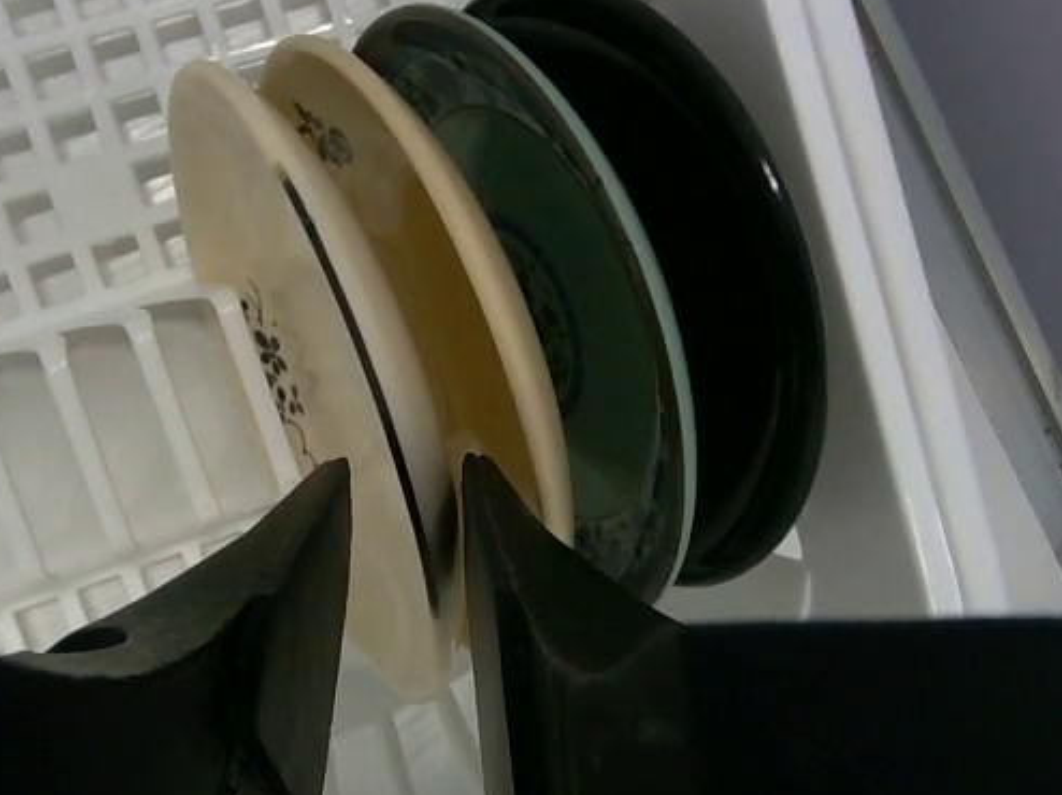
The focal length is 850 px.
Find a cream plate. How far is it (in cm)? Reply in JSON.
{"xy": [271, 230], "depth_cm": 16.3}
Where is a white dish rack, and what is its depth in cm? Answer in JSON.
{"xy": [9, 424], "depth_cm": 26.0}
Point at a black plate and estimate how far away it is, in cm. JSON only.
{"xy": [682, 145], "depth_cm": 15.1}
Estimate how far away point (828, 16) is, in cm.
15.0
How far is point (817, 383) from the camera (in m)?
0.147
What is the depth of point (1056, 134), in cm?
30.3
